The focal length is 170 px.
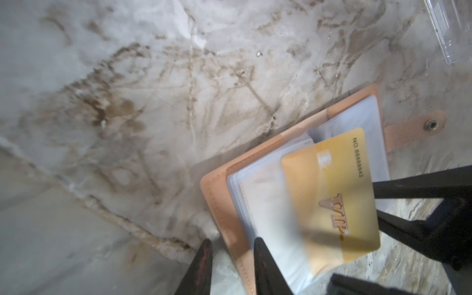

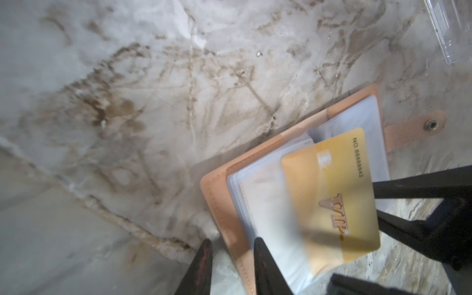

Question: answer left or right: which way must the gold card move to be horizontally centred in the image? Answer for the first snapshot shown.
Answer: left

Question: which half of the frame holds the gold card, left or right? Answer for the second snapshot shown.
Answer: right

